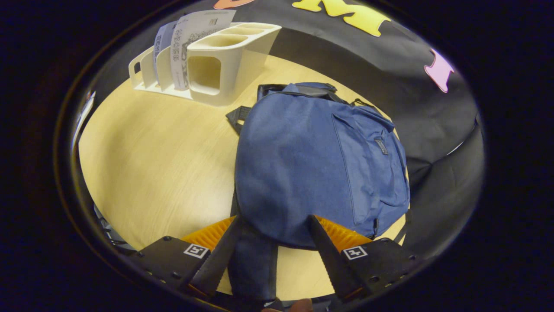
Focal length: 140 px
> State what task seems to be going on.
A gripper seems to be reaching for or handling a backpack on a table.
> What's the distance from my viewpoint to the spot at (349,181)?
roughly 184 millimetres
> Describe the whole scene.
A blue backpack lies on a light wooden table, with a two-jawed gripper with orange parts in front of it. A cream-coloured rack holding papers or booklets stands at the upper left. Behind the table is a dark covering with colourful letter-shaped cutouts.
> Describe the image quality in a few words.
Fisheye view, slightly soft, dark corners
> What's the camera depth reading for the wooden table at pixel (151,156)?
roughly 158 millimetres
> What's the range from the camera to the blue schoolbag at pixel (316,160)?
roughly 185 millimetres
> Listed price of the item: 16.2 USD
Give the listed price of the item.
16.2 USD
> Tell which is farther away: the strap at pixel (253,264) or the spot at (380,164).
the spot at (380,164)
